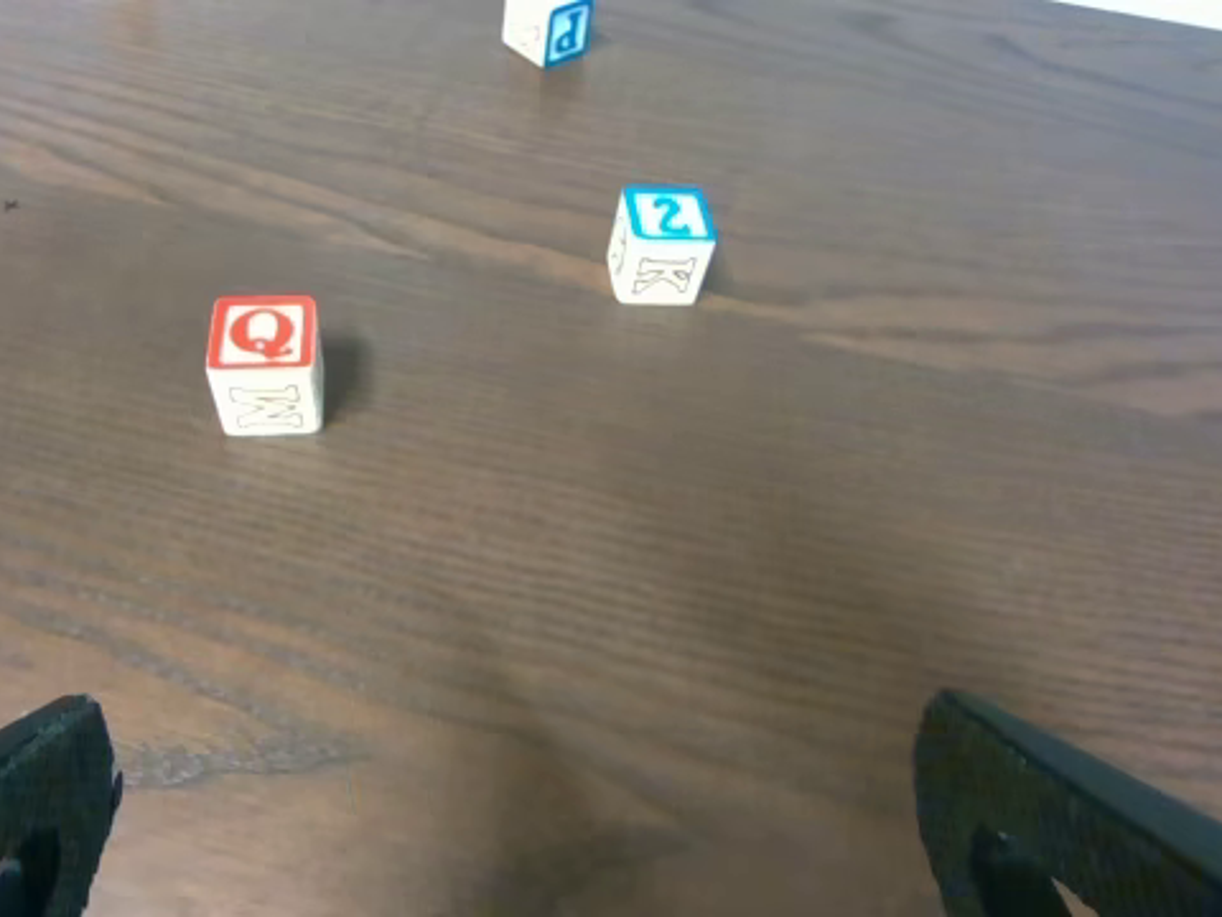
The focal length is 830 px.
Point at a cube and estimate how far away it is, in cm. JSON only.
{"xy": [263, 365], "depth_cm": 23.4}
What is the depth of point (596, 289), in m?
0.309
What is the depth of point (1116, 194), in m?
0.377
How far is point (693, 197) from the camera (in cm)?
29.6
